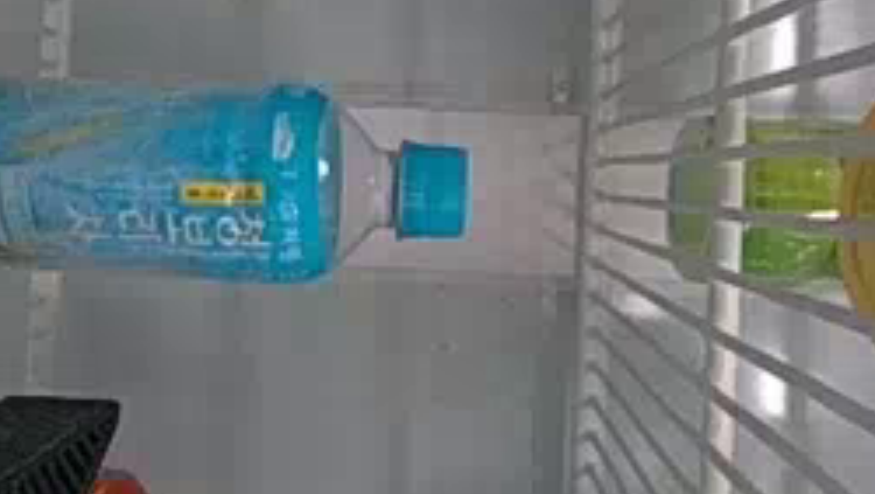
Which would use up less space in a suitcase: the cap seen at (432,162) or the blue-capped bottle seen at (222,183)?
the cap
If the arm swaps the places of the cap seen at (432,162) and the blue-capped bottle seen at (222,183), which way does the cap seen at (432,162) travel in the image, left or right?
left
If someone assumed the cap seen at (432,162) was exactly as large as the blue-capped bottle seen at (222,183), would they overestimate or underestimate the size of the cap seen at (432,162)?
overestimate
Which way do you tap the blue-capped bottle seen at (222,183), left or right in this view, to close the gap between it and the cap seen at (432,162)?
right
